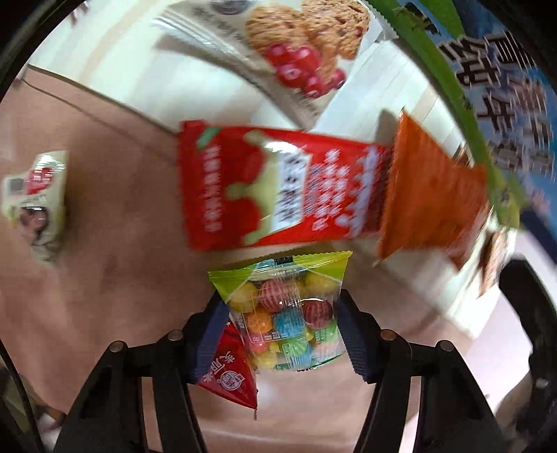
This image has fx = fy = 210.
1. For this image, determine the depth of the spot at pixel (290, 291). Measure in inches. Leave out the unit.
3.8
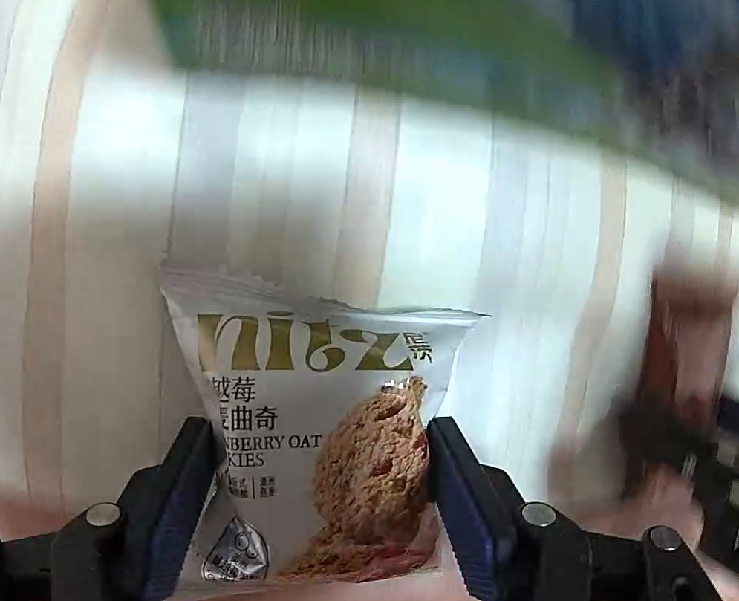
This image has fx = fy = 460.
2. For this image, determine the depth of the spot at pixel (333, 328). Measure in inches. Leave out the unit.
3.6
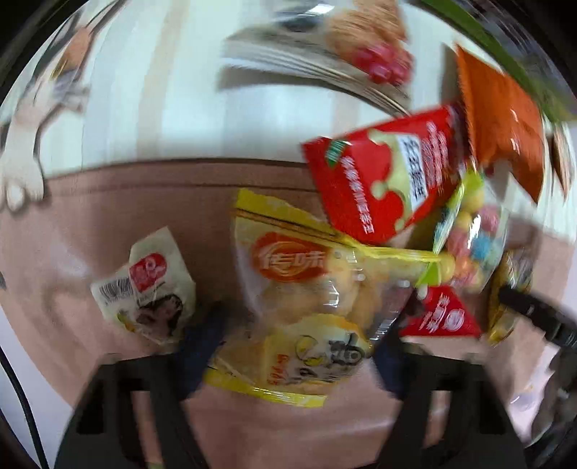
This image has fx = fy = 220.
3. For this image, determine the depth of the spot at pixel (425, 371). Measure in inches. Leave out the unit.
1.8
